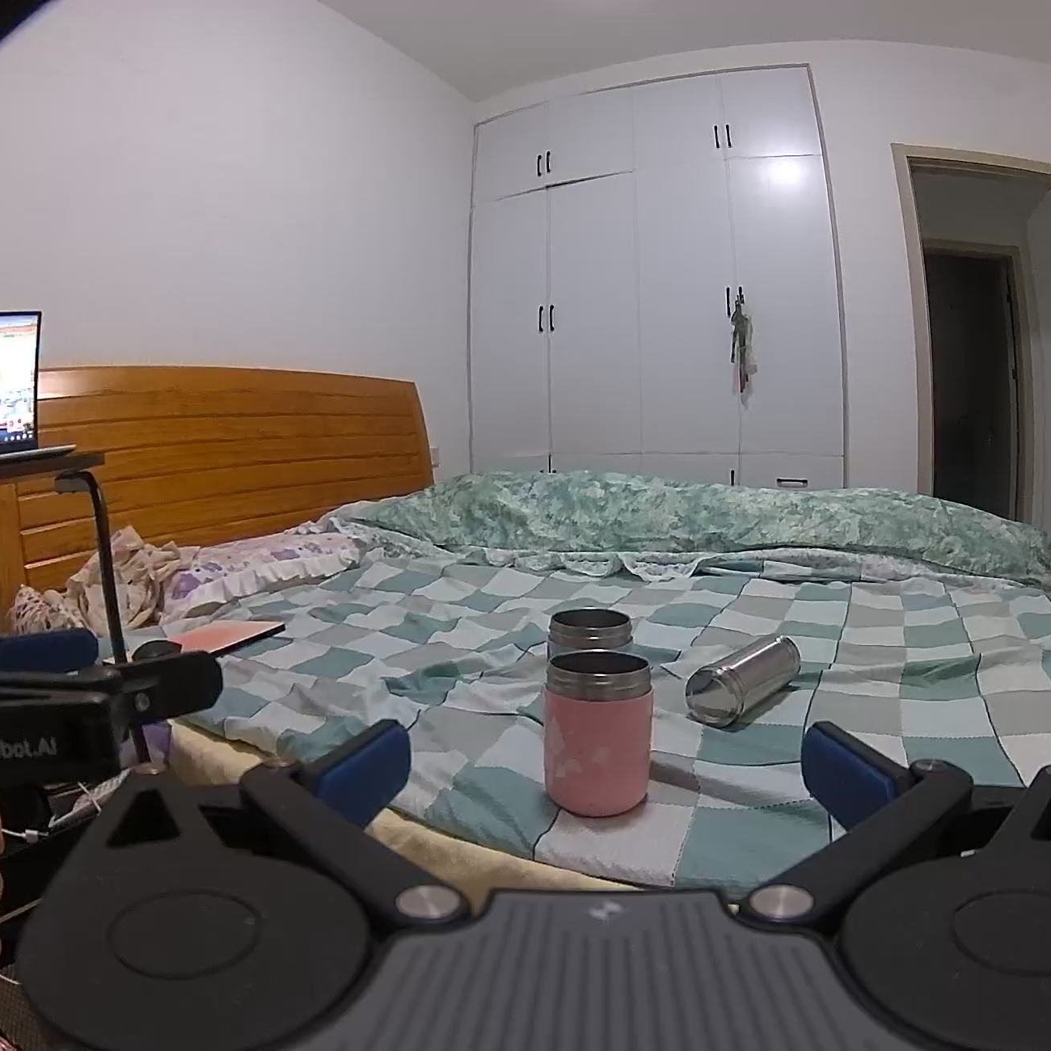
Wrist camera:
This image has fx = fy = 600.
Between the pink cup at column 598, row 732 and the rolled quilt at column 711, row 513, the distance is 97 cm.
In reality, the steel cup at column 743, row 678 is 6 cm wide.
The straight-line distance between the checked sheet at column 970, row 703 and the steel cup at column 743, row 678 is 26 cm.
